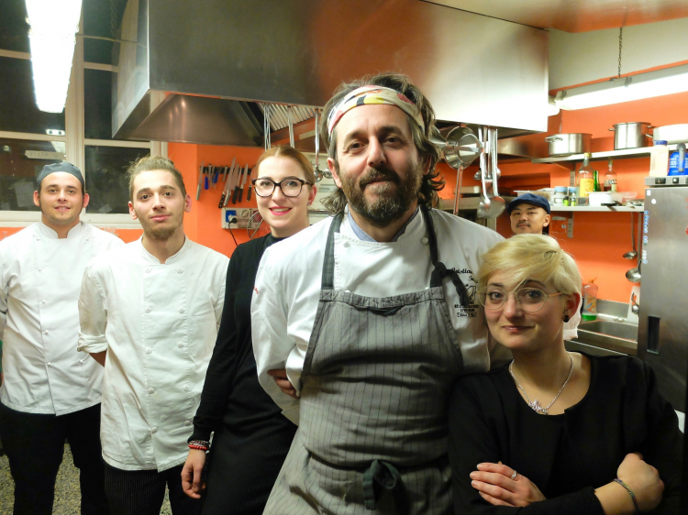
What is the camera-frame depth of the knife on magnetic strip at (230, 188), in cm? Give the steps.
Edge pixels: (237, 163), (222, 206)
Real span parallel to the image plane ≈ 36.6 cm
Span in the image = sqrt((237 - 222)^2 + (206 - 163)^2) = 46 px
Focal length ≈ 500 px
Distance = focal length * real span / span in the image = 500 * 36.6 / 46 = 397.8 cm
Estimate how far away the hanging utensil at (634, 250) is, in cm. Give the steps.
Edge pixels: (634, 213), (626, 259)
Real span parallel to the image plane ≈ 37.9 cm
Span in the image = sqrt((634 - 626)^2 + (259 - 213)^2) = 47 px
Distance = focal length * real span / span in the image = 500 * 37.9 / 47 = 403.2 cm
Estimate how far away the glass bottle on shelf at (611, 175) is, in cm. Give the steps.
Edge pixels: (611, 158), (610, 190)
Real span parallel to the image plane ≈ 27.0 cm
Span in the image = sqrt((611 - 610)^2 + (190 - 158)^2) = 32 px
Distance = focal length * real span / span in the image = 500 * 27.0 / 32 = 421.9 cm
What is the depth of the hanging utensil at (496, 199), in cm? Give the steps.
Edge pixels: (496, 129), (497, 216)
Real span parallel to the image plane ≈ 34.4 cm
Span in the image = sqrt((497 - 496)^2 + (216 - 129)^2) = 87 px
Distance = focal length * real span / span in the image = 500 * 34.4 / 87 = 197.7 cm
